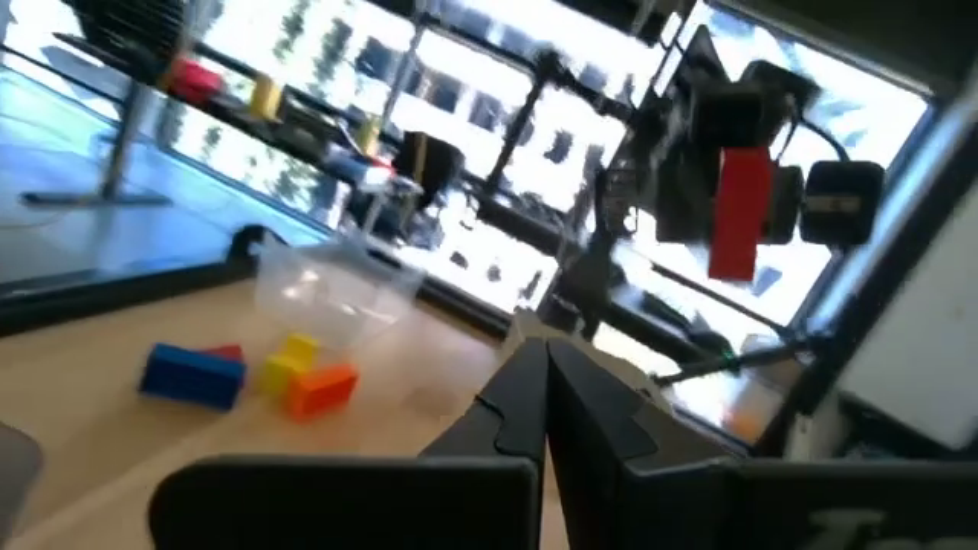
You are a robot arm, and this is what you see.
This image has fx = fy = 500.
What horizontal-and-vertical displacement aligns the gripper with the orange block at pixel x=321, y=388? Reply in plain English. Answer: In the plane at right angles to the fingers, the tool must move to align with the orange block at pixel x=321, y=388 by 157 millimetres left and 175 millimetres down.
pointing at the yellow block at pixel x=283, y=368: required horizontal and vertical move
Reply in plain English. Answer: For a straight-on approach to the yellow block at pixel x=283, y=368, shift the end effector 191 millimetres left and 160 millimetres down.
Does the blue block at pixel x=191, y=376 lie closer than 200 millimetres to the tips of the claw? Reply YES or NO. Answer: NO
